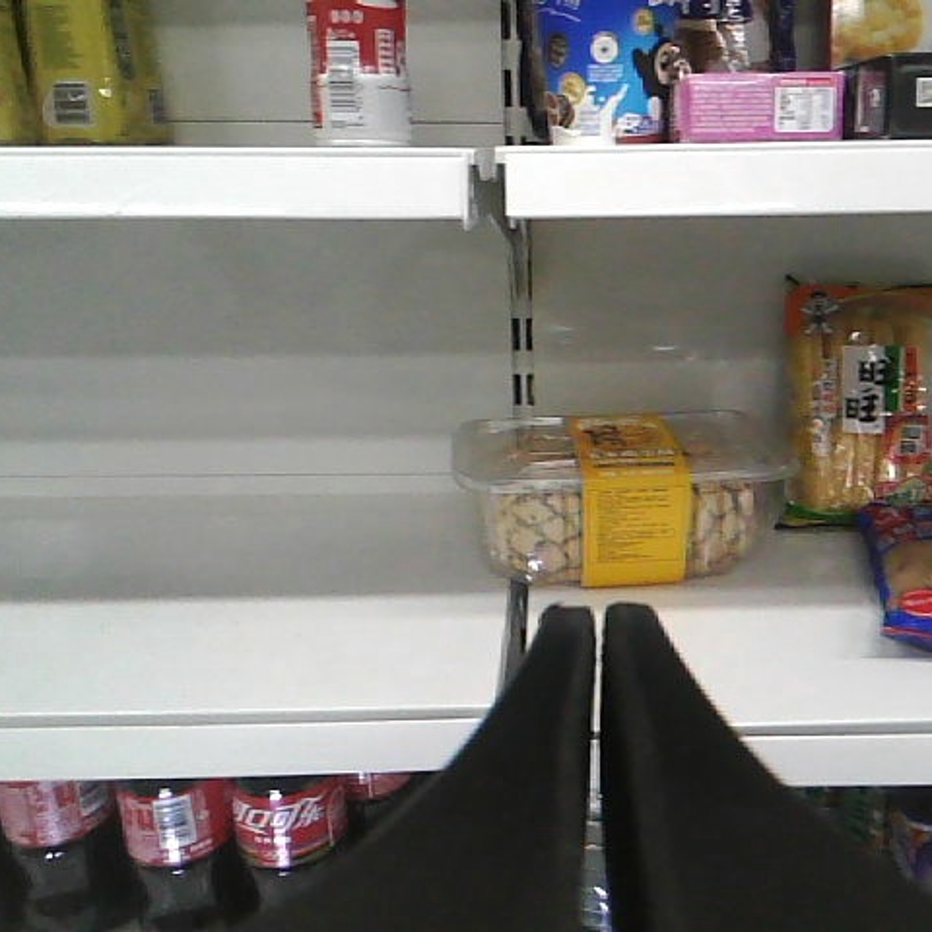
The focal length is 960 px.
depth to the coke located at (x=175, y=820)	67.6 cm
the yellow label located at (x=632, y=465) span across	7.0 cm
the yellow label located at (x=632, y=465) depth (from camera)	63.9 cm
